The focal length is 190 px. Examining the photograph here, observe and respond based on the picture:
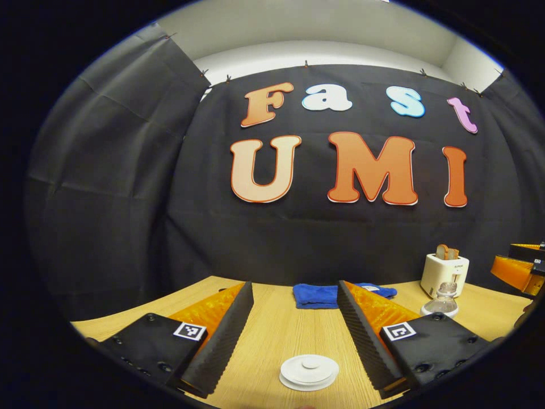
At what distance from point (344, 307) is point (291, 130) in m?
0.81

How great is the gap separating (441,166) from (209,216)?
1.08m

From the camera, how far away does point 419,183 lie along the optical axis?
1.750 ft

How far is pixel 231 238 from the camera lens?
78.8 cm

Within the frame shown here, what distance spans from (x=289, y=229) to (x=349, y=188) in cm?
30.2

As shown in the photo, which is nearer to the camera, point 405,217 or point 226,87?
point 405,217

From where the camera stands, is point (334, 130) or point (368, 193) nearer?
point (368, 193)

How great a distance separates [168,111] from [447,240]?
1485mm

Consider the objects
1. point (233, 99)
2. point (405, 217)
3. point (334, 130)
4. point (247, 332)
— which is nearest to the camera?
point (247, 332)

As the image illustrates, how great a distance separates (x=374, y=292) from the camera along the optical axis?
49.5 centimetres

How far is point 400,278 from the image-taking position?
1.838 feet

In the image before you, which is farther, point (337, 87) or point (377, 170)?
point (337, 87)

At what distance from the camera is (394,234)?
0.57m

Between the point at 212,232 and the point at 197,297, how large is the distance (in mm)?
368

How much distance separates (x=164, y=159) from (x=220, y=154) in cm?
29.5

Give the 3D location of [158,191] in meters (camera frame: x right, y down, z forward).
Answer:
(-0.543, -0.069, 0.735)

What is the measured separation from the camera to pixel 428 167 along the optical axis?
0.52 meters

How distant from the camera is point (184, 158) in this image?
2.937 feet

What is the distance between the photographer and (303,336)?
1.103 ft

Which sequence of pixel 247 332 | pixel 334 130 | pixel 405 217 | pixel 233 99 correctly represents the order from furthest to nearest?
pixel 233 99
pixel 334 130
pixel 405 217
pixel 247 332

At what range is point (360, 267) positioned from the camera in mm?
614

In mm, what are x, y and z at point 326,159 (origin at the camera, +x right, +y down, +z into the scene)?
(217, -210, 694)

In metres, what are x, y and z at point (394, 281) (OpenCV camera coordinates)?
(0.499, 0.370, 0.569)
